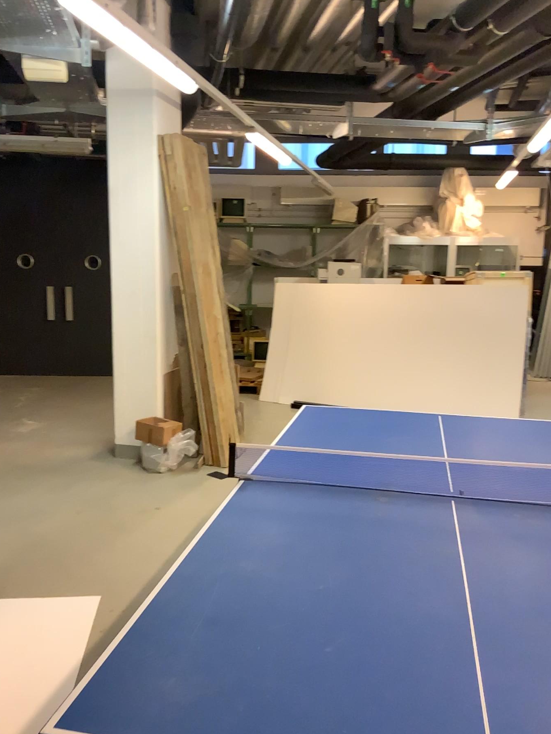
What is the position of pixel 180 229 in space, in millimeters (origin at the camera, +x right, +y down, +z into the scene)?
(-709, -1033, 4879)

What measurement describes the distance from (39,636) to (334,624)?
174 cm

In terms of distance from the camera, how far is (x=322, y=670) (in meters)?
1.29

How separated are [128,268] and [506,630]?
402 cm

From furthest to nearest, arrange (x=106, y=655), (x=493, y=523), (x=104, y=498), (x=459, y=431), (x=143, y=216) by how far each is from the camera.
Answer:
1. (x=143, y=216)
2. (x=104, y=498)
3. (x=459, y=431)
4. (x=493, y=523)
5. (x=106, y=655)

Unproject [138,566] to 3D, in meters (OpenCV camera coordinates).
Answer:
(-0.71, 1.03, 3.37)

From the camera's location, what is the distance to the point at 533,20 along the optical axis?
3.74 meters

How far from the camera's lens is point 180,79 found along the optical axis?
4083mm

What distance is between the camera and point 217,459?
4.93 m

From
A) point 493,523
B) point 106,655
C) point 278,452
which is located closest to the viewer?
point 106,655

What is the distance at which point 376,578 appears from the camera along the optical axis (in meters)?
1.68

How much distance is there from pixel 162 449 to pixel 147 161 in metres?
2.14

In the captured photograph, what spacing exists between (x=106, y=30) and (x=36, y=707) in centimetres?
294

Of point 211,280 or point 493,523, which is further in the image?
point 211,280

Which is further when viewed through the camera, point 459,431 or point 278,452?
point 459,431

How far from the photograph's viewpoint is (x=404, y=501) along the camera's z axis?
2.22 meters

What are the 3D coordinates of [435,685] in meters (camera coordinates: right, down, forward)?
(0.31, 0.61, 1.26)

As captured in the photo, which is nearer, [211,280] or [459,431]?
[459,431]

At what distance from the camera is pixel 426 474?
2.30 m

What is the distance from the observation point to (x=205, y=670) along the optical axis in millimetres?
1290

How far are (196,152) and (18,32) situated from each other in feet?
5.01

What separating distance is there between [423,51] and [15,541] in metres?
3.89

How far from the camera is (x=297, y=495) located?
88.8 inches
